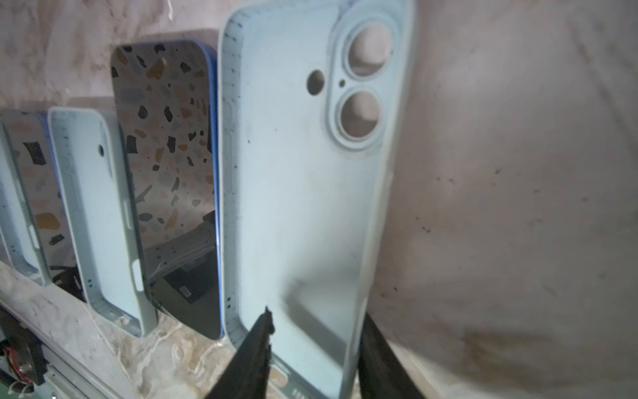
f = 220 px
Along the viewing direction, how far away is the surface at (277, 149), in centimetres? ~9.5cm
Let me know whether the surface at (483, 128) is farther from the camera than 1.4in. yep
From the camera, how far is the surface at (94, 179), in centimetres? ~15.6cm
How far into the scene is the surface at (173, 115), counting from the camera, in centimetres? ~11.1cm
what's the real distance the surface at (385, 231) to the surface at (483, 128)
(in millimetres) ~45mm
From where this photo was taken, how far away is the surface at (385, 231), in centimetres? ~8.8cm
